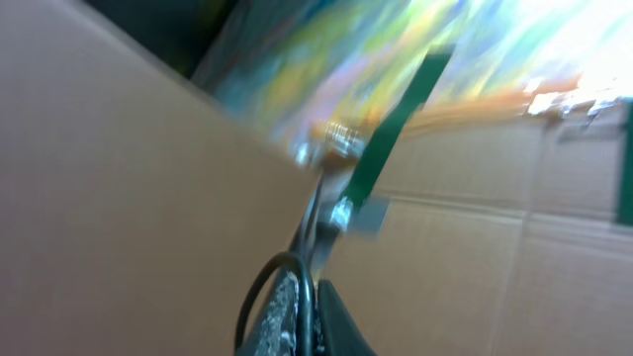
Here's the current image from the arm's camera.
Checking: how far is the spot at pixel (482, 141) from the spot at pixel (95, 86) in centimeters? about 39.0 cm
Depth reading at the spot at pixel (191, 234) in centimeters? about 32.2 cm
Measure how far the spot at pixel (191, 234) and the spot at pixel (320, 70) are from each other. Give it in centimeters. about 56.0 cm
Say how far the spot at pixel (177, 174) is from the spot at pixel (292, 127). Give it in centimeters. about 42.9 cm
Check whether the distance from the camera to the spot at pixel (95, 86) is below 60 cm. yes
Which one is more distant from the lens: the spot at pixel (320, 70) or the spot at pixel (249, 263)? the spot at pixel (320, 70)
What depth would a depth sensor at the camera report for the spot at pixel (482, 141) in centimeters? about 36.2 cm
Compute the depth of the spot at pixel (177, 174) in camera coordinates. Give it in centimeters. about 31.2 cm
